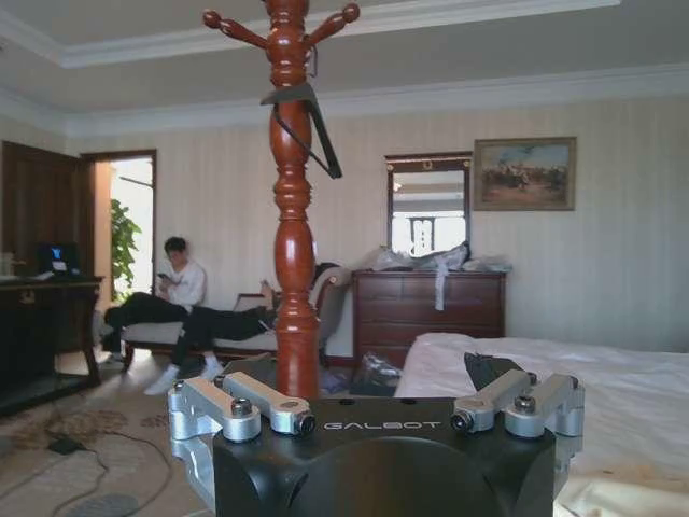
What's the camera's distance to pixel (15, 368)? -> 2.69 m
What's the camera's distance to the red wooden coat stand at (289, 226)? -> 0.78 m
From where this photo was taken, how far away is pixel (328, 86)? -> 3.69 m
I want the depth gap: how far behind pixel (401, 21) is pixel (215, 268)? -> 1.37 m
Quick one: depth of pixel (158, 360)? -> 3.90 m
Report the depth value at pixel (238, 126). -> 4.08 m
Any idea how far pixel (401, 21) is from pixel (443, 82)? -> 0.97 m
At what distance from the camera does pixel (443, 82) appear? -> 3.61 m
